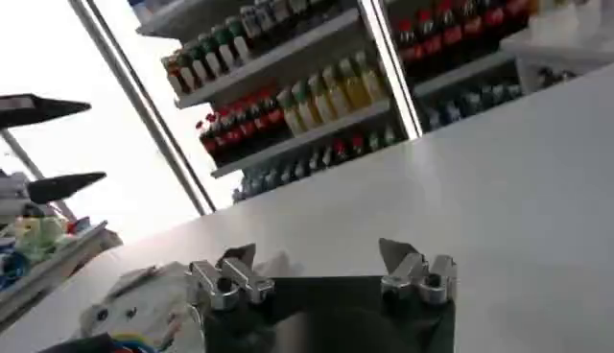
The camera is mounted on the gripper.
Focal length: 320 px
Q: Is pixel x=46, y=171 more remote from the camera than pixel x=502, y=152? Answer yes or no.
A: Yes
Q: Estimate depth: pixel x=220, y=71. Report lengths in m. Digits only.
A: 1.38
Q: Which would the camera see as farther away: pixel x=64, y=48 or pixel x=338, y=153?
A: pixel x=64, y=48
